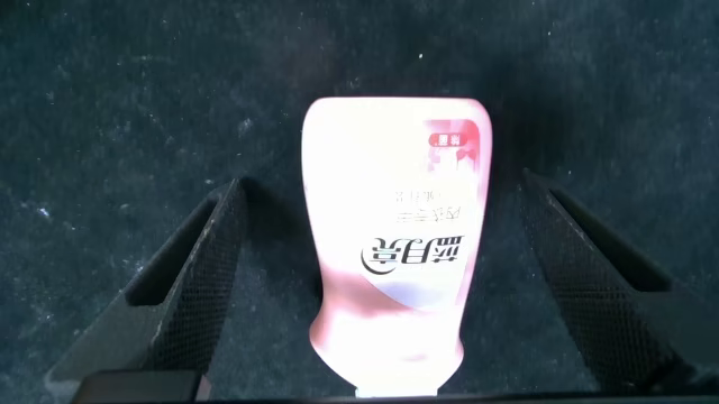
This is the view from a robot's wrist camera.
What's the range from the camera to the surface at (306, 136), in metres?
roughly 0.092 m

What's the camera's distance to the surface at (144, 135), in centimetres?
roughly 10.9 cm

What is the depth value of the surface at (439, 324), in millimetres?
roughly 105 mm

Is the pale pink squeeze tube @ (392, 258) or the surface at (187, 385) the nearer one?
the surface at (187, 385)

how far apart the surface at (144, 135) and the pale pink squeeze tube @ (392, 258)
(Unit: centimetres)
roughly 8.2 cm

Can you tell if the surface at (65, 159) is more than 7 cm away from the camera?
yes

